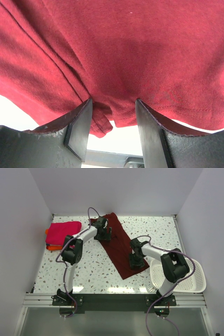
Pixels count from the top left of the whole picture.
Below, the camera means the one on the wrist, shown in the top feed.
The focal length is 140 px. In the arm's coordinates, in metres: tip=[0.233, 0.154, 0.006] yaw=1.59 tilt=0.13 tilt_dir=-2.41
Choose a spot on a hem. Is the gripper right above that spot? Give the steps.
Hem: pixel (168, 109)
Where the gripper would land: (113, 102)
Offset right in the picture ≈ 0.060 m
Offset up in the picture ≈ -0.005 m
Picture right, in the arm's axes = (cos(yaw), sin(yaw)) = (cos(1.59), sin(1.59)) = (-0.019, 1.000)
Picture up, in the arm's axes = (-sin(yaw), cos(yaw)) = (-1.000, -0.019)
Move = offset right × picture right + offset up × picture up = 0.060 × (-0.019, 1.000) + (-0.005) × (-1.000, -0.019) = (0.004, 0.060) m
Goal = tip + move = (0.233, 0.154) + (0.004, 0.060) = (0.237, 0.214) m
Length of the move = √(0.004² + 0.060²) = 0.060 m
Lined up (within 0.02 m)? 0.060 ≥ 0.02, so no
